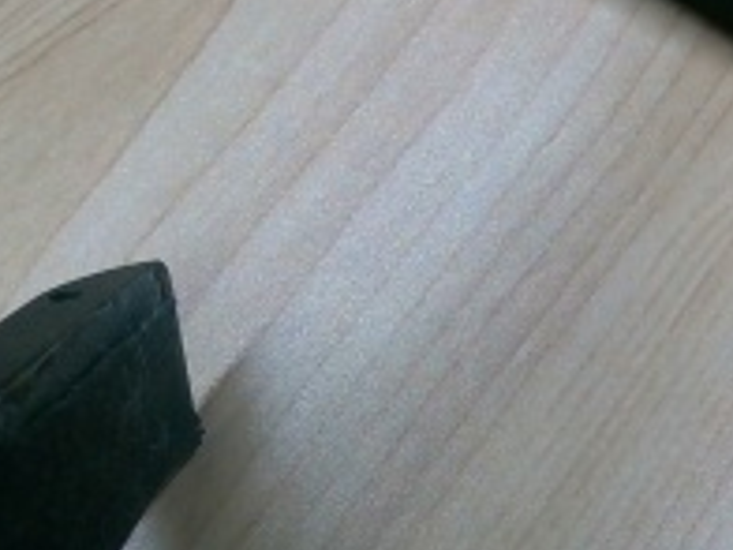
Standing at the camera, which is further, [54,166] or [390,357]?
[54,166]

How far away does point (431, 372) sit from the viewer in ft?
0.319

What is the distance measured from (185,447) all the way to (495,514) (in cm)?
3.6

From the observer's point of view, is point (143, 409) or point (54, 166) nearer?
point (143, 409)

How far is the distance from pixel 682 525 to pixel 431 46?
0.074 m

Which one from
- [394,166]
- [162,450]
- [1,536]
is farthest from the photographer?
[394,166]

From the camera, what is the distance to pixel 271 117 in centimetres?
11.7

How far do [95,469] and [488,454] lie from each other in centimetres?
4.1

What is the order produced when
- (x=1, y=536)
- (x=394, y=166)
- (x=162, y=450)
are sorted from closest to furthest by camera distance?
(x=1, y=536)
(x=162, y=450)
(x=394, y=166)

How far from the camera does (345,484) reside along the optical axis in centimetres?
9.4

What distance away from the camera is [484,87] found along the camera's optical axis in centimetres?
11.4

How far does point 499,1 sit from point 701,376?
63 mm

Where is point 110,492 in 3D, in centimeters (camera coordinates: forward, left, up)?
(7.6, 2.2, -1.9)

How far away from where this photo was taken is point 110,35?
0.128 metres

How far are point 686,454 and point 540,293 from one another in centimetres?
2.6

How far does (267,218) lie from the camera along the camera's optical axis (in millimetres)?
110

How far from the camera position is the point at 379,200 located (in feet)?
0.356

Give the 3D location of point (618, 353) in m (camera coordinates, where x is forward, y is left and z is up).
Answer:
(0.094, -0.030, -0.009)

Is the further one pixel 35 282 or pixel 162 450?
pixel 35 282

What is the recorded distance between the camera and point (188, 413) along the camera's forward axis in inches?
3.87

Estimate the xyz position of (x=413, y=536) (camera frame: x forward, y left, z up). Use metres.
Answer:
(0.090, -0.005, -0.029)

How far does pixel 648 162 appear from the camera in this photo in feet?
0.342

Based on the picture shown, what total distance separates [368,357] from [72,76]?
2.41 inches
